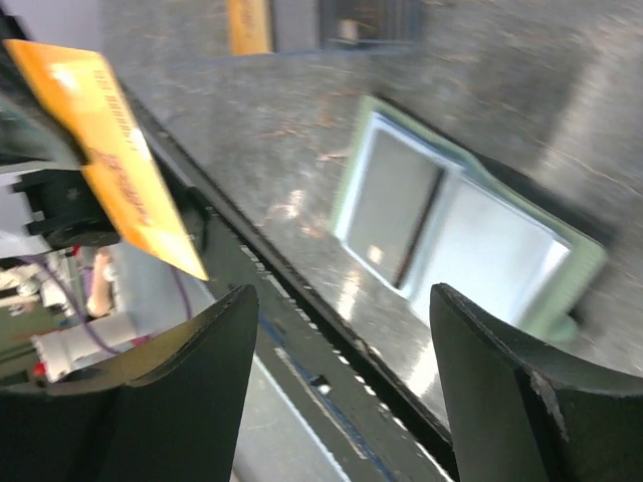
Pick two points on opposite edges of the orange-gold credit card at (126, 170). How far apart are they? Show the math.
True size ≈ 8.4 cm
Endpoints: (51, 45), (187, 272)
Size in the image = √((187 - 51)² + (272 - 45)²) = 265 px
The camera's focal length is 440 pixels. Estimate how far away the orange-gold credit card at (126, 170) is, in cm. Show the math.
Distance from the camera = focal length × true size / size in the image = 440 × 8.4 / 265 = 13.9 cm
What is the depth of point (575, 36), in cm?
17.4
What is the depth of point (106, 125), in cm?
13.3
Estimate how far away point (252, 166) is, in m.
0.388
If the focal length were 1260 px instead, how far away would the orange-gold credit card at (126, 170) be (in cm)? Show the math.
Distance from the camera = focal length × true size / size in the image = 1260 × 8.4 / 265 = 39.9 cm
